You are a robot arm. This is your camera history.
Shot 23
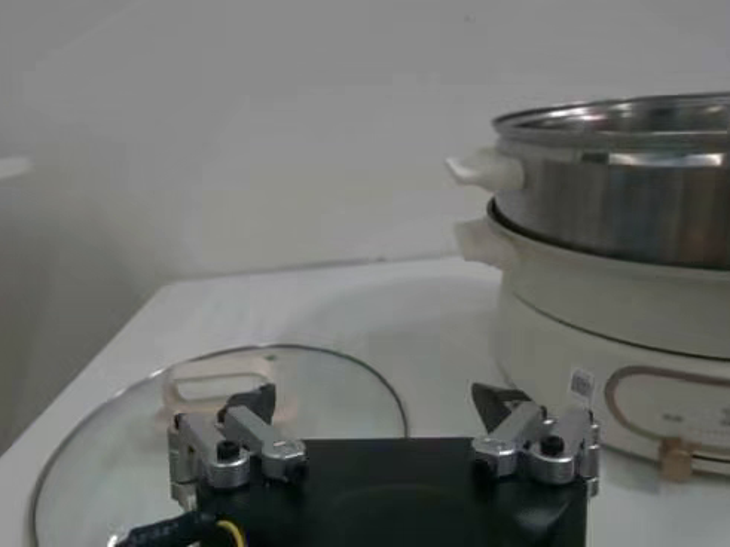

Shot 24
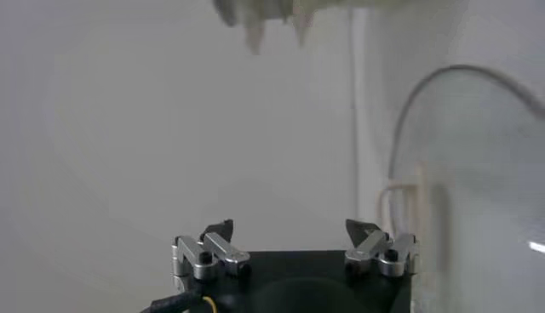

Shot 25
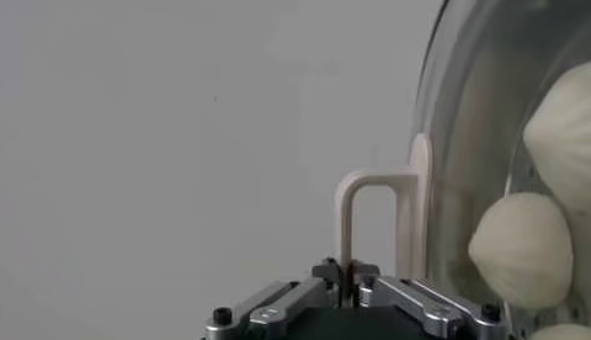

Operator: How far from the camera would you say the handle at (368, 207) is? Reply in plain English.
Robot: The camera is 0.539 m from the handle at (368, 207).
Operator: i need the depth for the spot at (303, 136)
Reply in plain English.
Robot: I'd say 0.541 m.
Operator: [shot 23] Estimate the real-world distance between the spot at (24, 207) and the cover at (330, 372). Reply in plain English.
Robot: Close to 0.566 m.
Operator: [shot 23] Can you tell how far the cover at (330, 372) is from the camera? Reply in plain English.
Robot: Close to 0.467 m.
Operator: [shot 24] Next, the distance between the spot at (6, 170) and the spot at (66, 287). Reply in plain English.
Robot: 0.328 m or so.
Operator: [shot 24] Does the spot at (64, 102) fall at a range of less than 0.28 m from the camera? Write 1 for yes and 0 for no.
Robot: 0
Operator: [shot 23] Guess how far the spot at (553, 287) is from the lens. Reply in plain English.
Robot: 0.337 m, roughly.
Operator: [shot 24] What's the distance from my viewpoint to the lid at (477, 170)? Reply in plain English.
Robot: Around 0.222 m.
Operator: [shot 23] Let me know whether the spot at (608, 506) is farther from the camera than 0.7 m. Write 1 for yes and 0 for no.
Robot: 0
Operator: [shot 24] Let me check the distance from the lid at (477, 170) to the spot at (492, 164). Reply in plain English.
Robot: Looks like 0.018 m.
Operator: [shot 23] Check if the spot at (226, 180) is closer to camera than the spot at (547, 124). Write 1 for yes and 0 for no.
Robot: 0
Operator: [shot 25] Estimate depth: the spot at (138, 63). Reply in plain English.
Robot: It's 0.540 m away.
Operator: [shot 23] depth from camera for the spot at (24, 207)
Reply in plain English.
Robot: About 0.707 m from the camera.
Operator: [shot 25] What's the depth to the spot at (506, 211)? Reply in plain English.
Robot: Maybe 0.263 m.
